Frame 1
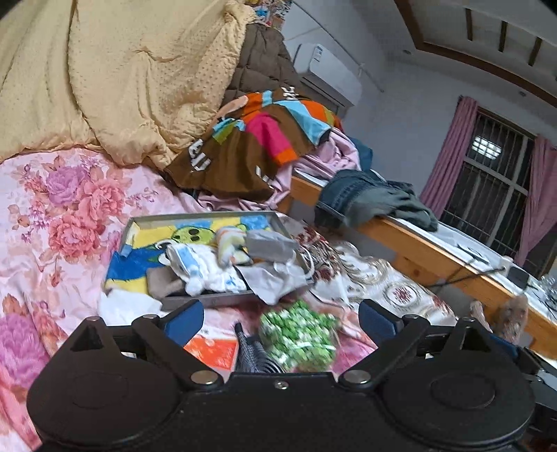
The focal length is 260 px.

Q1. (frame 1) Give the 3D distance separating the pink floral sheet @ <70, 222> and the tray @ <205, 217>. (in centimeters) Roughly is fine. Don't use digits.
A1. thirty-four centimetres

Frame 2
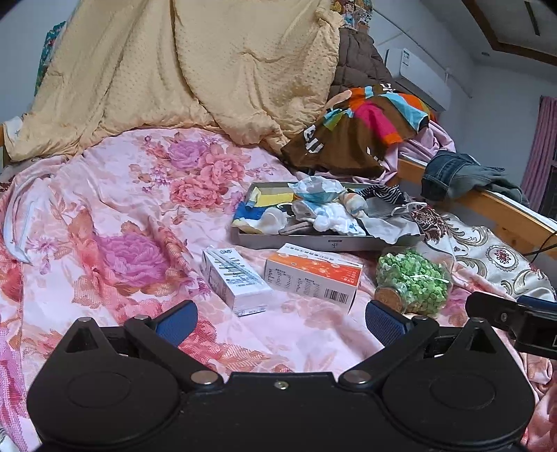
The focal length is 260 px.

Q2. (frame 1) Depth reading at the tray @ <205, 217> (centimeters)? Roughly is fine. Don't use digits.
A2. sixty-one centimetres

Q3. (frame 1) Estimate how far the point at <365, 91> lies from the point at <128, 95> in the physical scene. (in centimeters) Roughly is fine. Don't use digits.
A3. two hundred forty-eight centimetres

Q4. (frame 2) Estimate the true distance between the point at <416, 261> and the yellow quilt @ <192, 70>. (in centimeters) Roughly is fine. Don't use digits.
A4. ninety-six centimetres

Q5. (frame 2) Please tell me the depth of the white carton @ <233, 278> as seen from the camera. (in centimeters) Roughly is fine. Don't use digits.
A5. thirty-two centimetres

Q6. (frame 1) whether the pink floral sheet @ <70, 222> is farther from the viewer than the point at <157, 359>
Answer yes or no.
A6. yes

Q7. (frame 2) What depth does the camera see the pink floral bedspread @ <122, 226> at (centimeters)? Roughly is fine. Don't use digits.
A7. thirty-eight centimetres

